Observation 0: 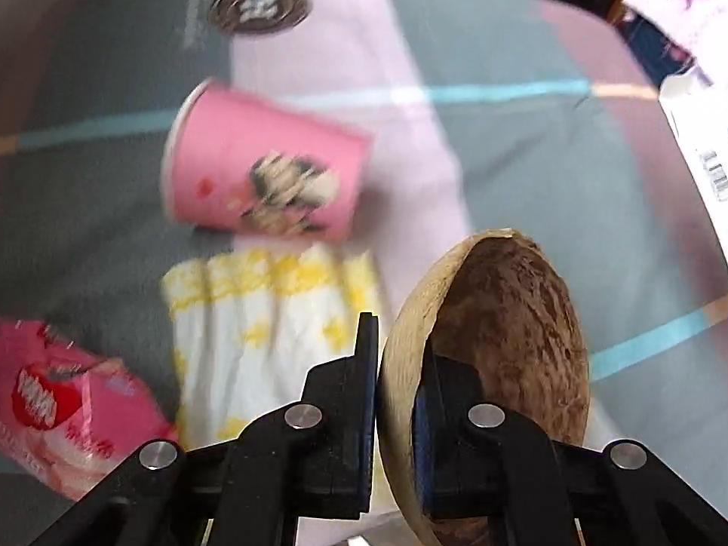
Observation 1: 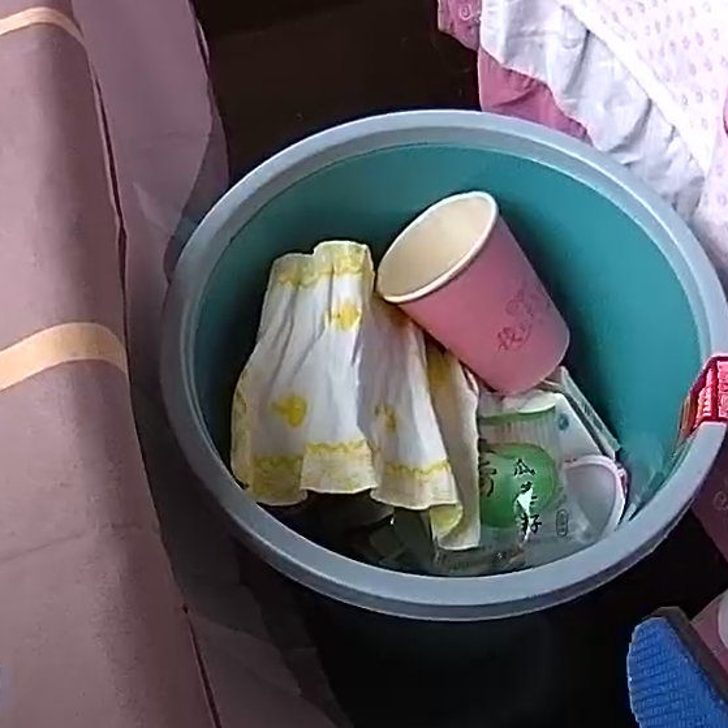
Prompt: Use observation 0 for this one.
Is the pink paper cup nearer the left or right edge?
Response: Left

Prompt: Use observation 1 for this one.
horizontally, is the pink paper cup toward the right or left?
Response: Right

